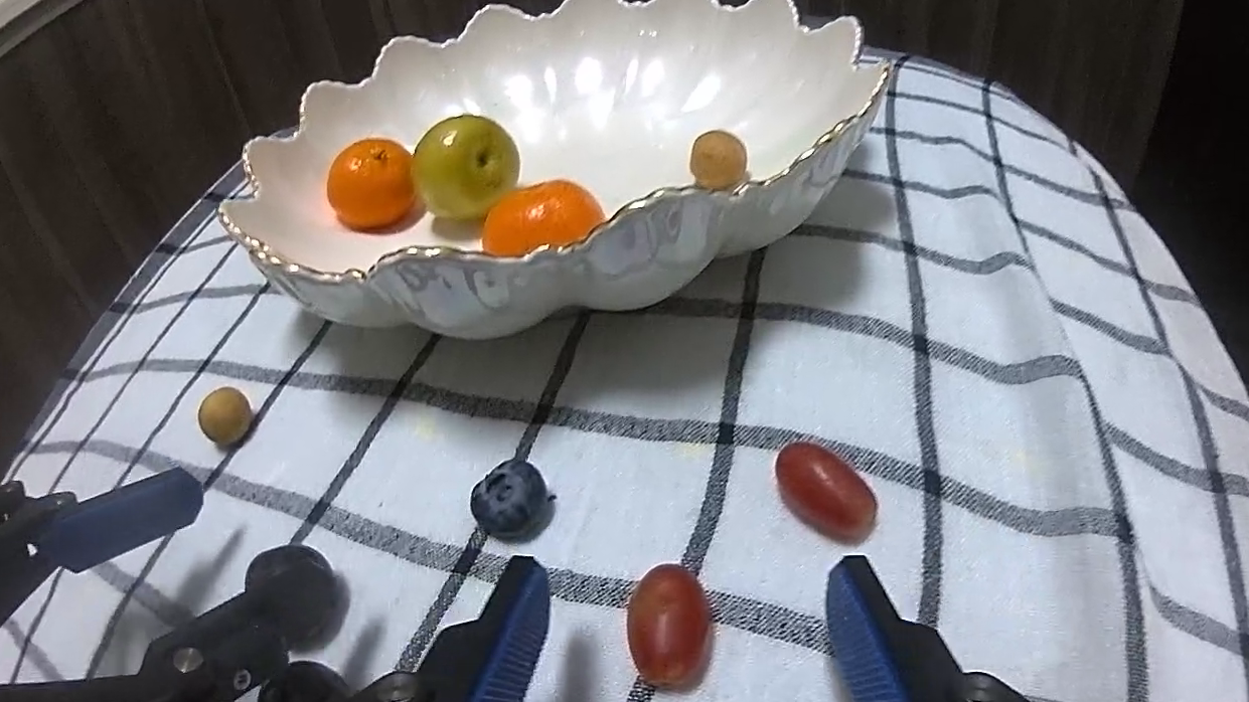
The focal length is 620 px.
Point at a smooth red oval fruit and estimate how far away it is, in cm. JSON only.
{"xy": [815, 478], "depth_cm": 15.4}
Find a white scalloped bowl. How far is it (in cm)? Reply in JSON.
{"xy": [603, 86], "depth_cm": 32.7}
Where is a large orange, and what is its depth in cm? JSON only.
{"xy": [540, 214], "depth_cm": 19.7}
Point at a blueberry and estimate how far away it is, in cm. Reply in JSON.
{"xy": [507, 500], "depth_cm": 15.8}
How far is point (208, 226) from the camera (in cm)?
30.7
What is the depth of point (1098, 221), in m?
0.233
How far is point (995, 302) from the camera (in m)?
0.200
